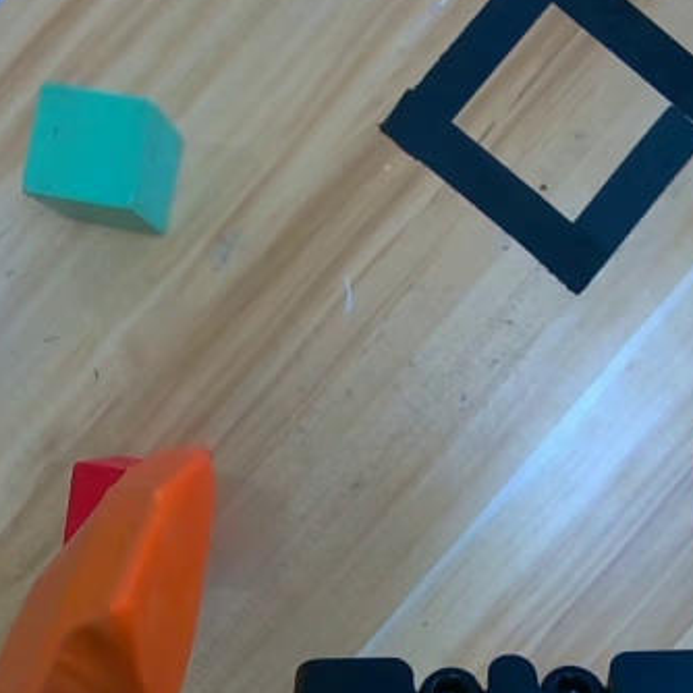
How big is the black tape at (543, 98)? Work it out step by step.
Physical size ≈ 10.2 cm
Endpoints: (463, 31), (659, 195)
Size in the image = √((659 − 463)² + (195 − 31)²) = 256 px
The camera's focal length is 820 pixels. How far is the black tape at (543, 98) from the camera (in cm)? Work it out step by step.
Depth = focal length × physical size / size in the image = 820 × 10.2 / 256 = 32.7 cm
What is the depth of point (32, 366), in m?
0.328
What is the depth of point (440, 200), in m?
0.324
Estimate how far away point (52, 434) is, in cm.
32.8
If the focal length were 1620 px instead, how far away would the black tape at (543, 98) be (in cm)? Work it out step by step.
Depth = focal length × physical size / size in the image = 1620 × 10.2 / 256 = 64.5 cm
